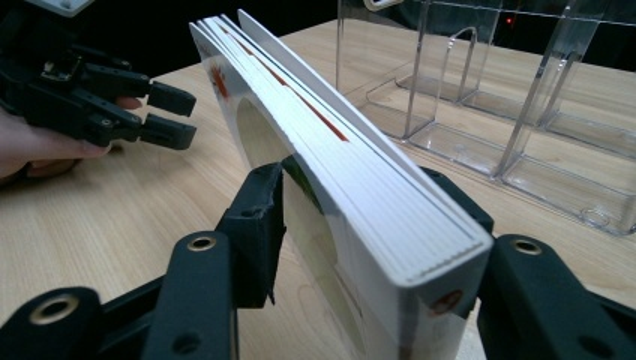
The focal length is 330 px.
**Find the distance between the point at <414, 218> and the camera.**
Maybe 69mm.

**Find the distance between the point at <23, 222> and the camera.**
Maybe 240mm.

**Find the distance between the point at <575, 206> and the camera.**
Maybe 221mm.

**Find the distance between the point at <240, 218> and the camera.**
Maybe 75mm.

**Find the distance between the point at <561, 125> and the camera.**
Maybe 299mm.

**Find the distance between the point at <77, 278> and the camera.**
Maybe 199mm.

